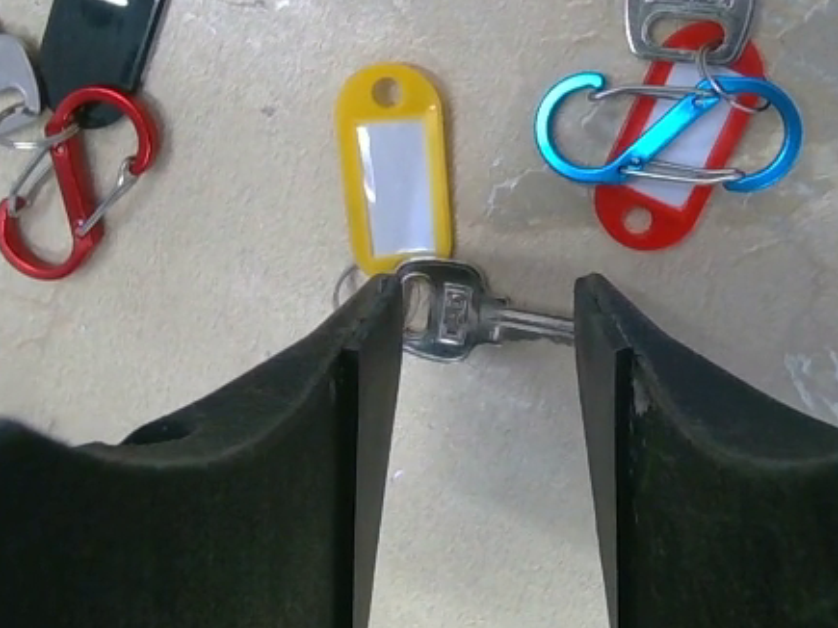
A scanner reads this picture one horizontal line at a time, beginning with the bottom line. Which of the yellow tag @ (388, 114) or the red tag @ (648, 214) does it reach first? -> The red tag
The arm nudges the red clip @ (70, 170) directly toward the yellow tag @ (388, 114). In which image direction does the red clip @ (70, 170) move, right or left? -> Right
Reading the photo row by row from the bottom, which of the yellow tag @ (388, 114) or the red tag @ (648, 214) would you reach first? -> The red tag
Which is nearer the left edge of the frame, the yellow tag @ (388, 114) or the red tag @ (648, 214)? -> The yellow tag
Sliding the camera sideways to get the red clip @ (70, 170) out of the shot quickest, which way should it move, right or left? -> Right
